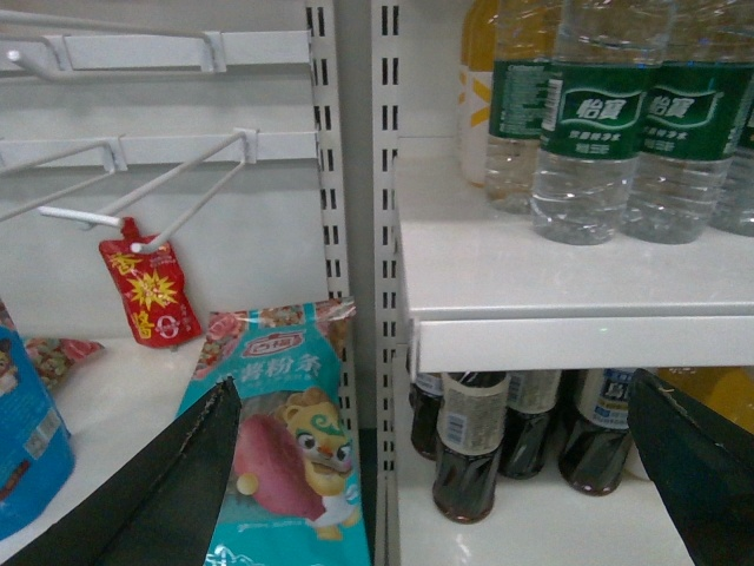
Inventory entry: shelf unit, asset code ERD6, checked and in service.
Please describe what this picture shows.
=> The picture shows white store shelving holding bottled drinks and colourful packaged goods, with dark gripper fingers visible at the lower edges.
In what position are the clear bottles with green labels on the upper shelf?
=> They are standing upright.
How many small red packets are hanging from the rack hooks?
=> One red packet
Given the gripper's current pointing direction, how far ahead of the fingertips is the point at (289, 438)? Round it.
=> 24 centimeters
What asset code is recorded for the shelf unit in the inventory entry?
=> The recorded asset code is ERD6.
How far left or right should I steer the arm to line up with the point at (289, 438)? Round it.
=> Left by 10 centimeters
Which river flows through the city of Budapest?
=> The Danube flows through Budapest.
